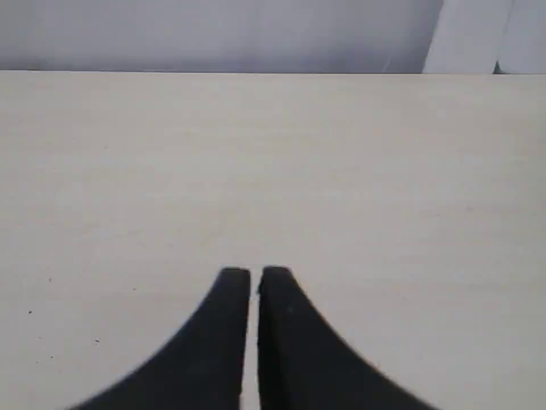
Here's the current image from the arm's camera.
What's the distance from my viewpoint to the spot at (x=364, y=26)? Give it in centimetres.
70.6
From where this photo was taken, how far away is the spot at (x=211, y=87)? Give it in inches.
25.5
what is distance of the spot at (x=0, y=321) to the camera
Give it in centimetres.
32.0
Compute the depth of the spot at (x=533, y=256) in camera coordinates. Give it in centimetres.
41.2
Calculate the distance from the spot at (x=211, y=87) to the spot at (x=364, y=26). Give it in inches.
9.2
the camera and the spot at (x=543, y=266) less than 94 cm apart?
yep
